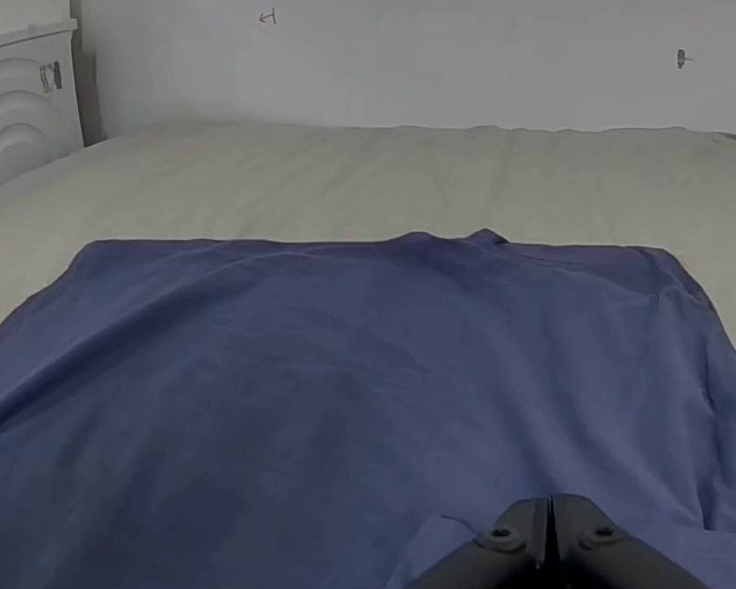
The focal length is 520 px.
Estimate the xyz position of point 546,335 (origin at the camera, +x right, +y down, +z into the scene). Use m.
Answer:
(0.125, 0.030, 0.350)

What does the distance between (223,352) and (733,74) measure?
45.45 inches

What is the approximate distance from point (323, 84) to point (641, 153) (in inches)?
30.32

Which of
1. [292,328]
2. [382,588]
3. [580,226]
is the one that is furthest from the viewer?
[580,226]

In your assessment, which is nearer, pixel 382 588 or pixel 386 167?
pixel 382 588

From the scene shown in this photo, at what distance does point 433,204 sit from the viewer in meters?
0.612

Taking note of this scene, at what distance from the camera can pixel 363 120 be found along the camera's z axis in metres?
1.215

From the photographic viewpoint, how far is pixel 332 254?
49.9 centimetres

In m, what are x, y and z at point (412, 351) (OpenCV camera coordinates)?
(0.030, 0.039, 0.363)

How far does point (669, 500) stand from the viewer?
0.217 meters

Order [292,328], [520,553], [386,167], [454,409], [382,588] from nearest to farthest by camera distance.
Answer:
[520,553] → [382,588] → [454,409] → [292,328] → [386,167]

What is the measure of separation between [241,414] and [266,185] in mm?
466

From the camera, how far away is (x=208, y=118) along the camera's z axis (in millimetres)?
1349

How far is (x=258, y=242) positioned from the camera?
0.552 meters

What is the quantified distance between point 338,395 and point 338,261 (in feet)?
0.581

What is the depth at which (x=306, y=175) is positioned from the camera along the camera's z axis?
30.18 inches

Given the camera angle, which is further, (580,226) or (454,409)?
(580,226)

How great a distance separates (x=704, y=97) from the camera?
0.925 m

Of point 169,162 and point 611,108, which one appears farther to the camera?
point 611,108

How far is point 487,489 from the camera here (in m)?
0.256

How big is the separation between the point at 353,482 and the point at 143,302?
0.946 feet

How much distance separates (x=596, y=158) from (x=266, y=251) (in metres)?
0.545

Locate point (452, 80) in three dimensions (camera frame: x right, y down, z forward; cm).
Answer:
(16.9, -48.3, 110.3)
